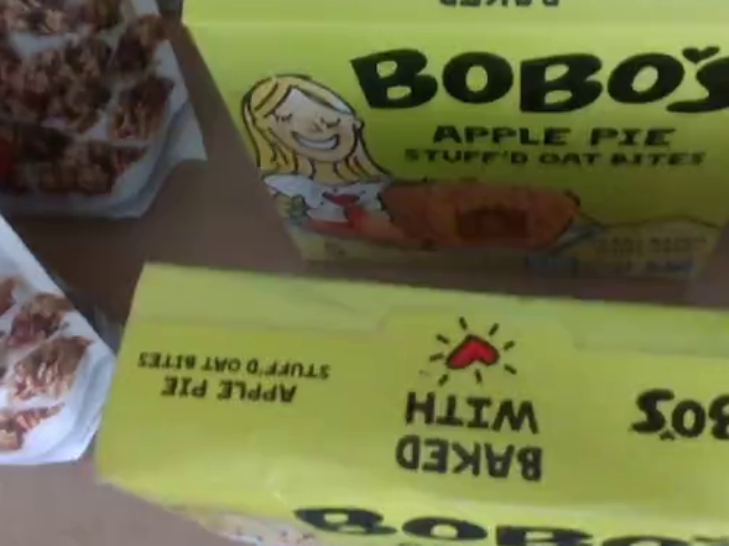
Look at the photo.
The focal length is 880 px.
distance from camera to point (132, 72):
0.317 meters
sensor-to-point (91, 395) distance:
0.325 meters
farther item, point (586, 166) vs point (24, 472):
point (24, 472)
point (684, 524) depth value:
0.166 meters
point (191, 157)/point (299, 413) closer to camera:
point (299, 413)
